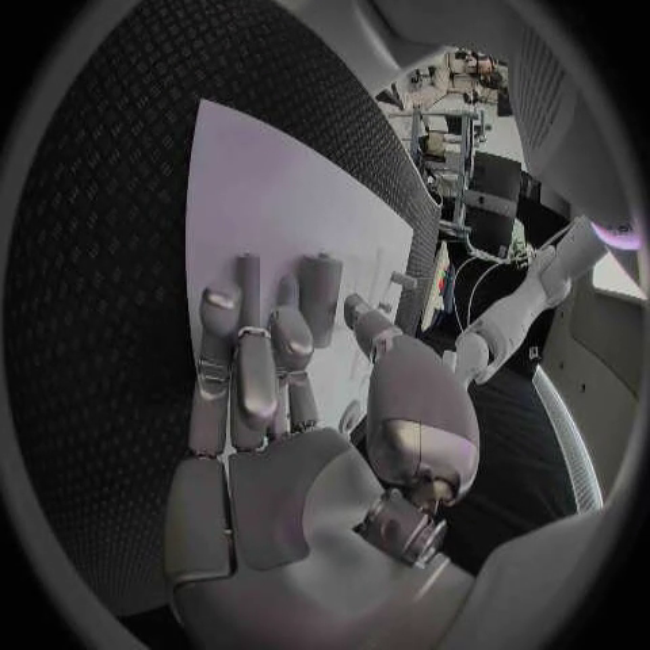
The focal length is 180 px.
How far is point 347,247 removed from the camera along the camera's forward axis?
18.5 centimetres

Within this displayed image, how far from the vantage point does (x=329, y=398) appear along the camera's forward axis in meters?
0.258

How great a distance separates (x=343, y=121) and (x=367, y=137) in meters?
0.046

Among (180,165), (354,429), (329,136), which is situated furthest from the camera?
(354,429)

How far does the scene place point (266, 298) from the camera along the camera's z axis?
0.131 m

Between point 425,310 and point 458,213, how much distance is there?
24.33 inches

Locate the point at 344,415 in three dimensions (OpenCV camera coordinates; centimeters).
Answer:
(4.4, 13.5, 31.6)

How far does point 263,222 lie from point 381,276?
0.192 metres

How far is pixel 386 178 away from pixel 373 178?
0.041 m

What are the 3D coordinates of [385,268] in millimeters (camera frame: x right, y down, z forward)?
(98, -67, 260)

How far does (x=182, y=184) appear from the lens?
0.230 ft

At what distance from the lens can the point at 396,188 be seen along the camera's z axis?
0.239 m

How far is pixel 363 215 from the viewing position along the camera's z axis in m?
0.190

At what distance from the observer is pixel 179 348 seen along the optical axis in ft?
0.310

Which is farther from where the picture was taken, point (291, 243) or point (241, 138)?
point (291, 243)

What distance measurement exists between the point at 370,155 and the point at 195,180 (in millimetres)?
186

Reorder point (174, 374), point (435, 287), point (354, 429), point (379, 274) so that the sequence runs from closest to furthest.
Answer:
1. point (174, 374)
2. point (379, 274)
3. point (354, 429)
4. point (435, 287)

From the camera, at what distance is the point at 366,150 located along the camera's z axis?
0.165 meters

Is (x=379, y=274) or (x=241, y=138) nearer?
(x=241, y=138)

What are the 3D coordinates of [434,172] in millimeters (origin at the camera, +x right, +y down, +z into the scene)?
(718, -769, 865)

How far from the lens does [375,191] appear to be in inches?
7.87
